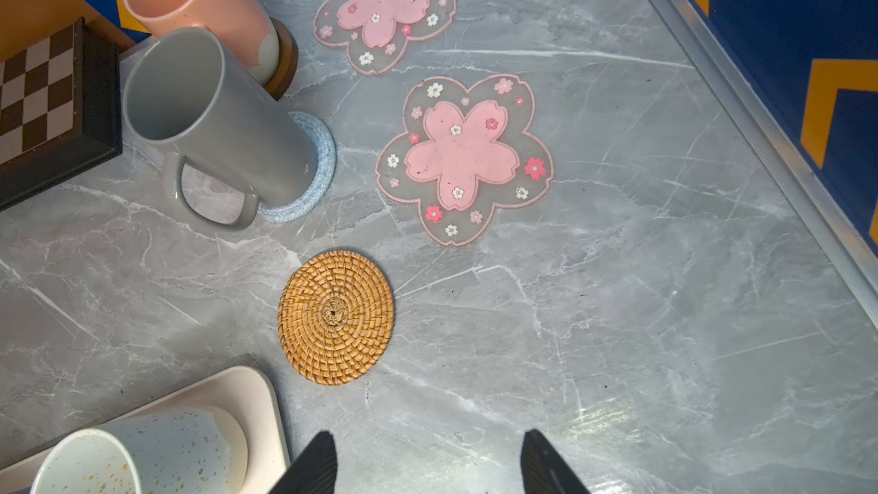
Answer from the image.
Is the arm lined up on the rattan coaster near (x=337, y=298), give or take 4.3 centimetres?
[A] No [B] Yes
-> A
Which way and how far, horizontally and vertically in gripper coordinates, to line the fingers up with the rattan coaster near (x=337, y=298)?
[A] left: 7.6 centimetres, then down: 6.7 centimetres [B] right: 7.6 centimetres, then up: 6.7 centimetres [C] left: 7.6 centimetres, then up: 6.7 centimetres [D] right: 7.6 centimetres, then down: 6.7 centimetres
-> A
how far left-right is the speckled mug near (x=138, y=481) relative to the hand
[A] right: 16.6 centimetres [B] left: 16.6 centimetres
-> B
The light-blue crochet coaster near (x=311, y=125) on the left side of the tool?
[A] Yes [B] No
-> A
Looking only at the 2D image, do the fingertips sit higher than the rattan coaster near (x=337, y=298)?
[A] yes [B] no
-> B
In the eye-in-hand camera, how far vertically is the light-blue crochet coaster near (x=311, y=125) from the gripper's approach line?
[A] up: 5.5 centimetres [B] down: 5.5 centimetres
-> A
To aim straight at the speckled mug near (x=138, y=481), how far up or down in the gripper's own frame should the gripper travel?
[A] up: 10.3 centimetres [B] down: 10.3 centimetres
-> B
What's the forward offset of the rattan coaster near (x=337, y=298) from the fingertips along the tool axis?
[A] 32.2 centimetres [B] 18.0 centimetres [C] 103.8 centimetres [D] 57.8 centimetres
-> B
